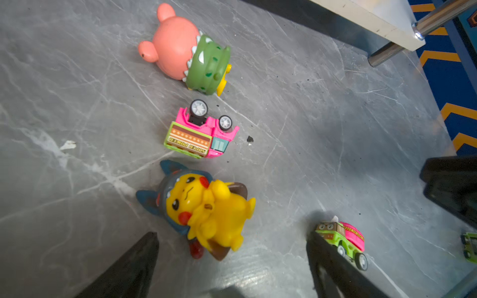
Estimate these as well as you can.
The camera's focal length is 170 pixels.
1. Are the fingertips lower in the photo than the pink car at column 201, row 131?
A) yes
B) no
A)
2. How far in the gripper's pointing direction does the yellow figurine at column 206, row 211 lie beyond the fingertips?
0.5in
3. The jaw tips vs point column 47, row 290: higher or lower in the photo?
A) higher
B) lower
A)
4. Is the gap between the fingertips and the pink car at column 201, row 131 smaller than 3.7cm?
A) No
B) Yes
A)
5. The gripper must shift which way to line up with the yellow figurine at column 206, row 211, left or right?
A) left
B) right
A)
